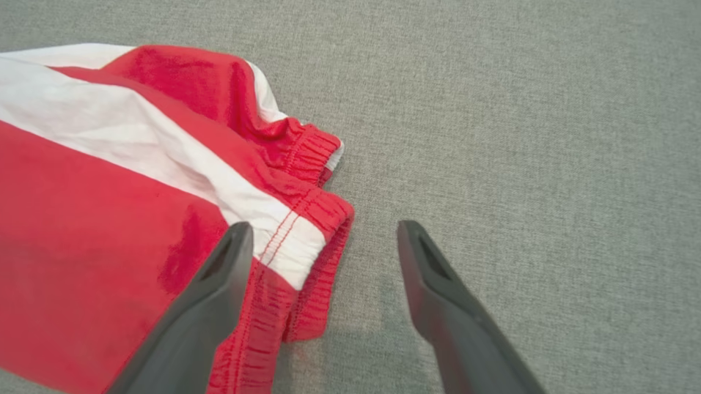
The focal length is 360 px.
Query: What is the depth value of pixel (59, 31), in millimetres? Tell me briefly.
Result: Measured from the camera, pixel (59, 31) is 218 mm away.
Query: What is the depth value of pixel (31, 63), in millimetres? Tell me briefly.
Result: Measured from the camera, pixel (31, 63) is 163 mm away.
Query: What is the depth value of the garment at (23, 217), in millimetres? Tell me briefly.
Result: Measured from the camera, the garment at (23, 217) is 139 mm away.
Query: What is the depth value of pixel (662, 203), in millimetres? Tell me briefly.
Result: Measured from the camera, pixel (662, 203) is 204 mm away.
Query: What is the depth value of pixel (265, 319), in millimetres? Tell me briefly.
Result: Measured from the camera, pixel (265, 319) is 129 mm away.
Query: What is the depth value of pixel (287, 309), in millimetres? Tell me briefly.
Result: Measured from the camera, pixel (287, 309) is 130 mm away.
